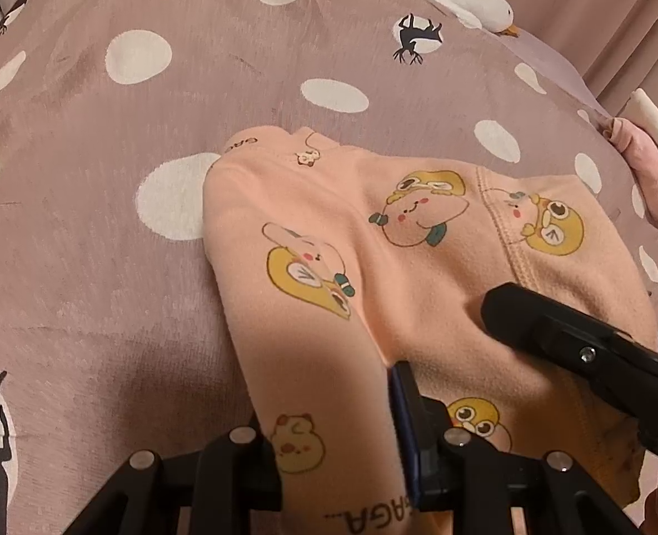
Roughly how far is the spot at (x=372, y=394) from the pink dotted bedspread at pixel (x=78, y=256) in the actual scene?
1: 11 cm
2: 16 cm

2

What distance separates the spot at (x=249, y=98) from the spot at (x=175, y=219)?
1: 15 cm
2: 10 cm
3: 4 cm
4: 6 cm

1

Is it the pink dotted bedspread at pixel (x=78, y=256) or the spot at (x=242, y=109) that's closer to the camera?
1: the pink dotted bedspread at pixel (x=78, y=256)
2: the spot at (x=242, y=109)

1

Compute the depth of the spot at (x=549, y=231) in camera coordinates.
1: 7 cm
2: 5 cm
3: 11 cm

3

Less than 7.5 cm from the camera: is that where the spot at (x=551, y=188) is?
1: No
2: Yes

1

